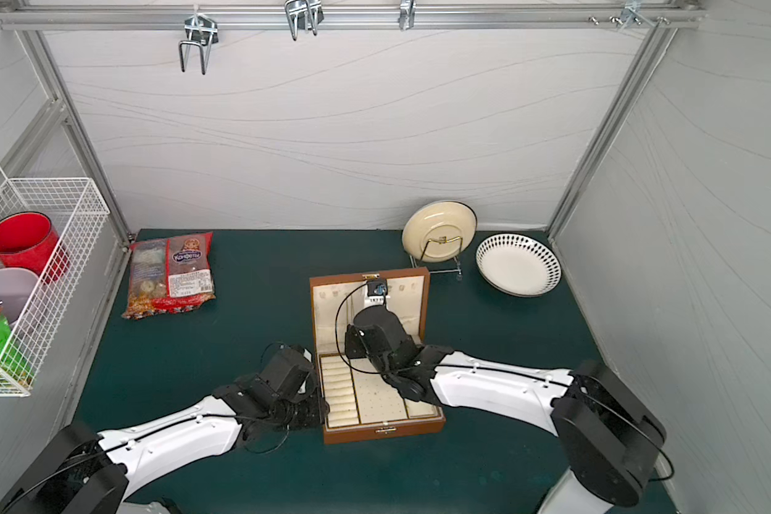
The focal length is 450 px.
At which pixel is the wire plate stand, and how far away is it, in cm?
(415, 263), 111.7 cm
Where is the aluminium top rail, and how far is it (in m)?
(10, 16), 0.781 m
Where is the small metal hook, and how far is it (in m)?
(407, 13), 0.802 m
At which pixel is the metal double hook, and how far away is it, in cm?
(201, 30), 79.8 cm
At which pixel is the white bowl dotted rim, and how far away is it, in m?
(516, 264), 1.157 m
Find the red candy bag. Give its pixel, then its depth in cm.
(174, 274), 108.9 cm
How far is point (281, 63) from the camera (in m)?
0.916
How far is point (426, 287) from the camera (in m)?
0.891
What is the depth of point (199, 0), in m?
0.814
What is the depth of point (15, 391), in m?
0.592
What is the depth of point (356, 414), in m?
0.849
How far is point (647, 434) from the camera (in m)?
0.482
